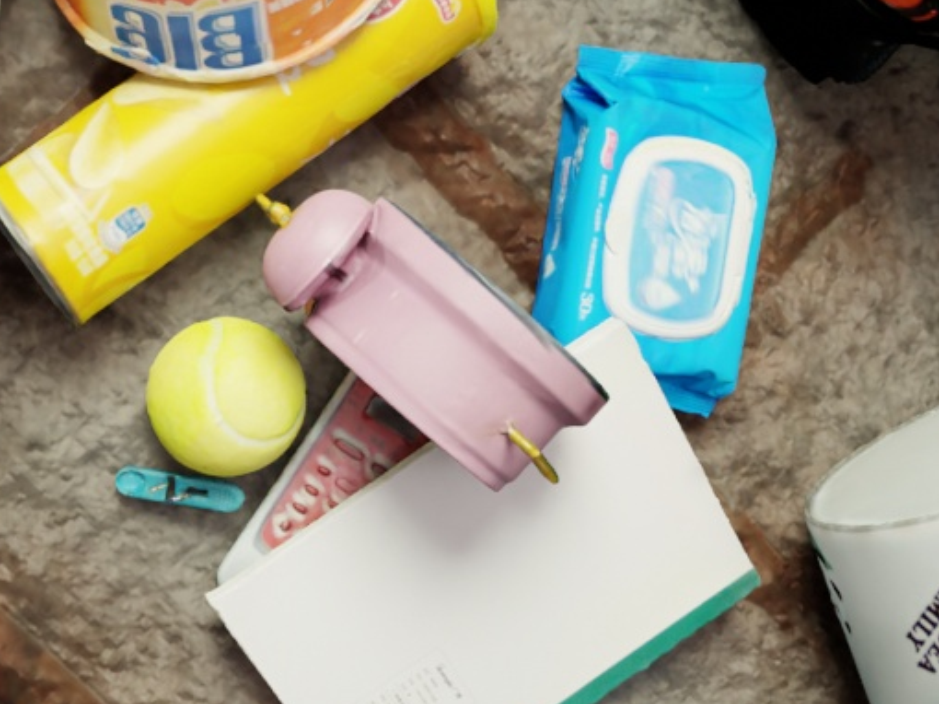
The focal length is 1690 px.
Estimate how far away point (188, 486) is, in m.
0.710
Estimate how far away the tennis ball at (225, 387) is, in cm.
69.4
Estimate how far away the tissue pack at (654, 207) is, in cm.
74.0
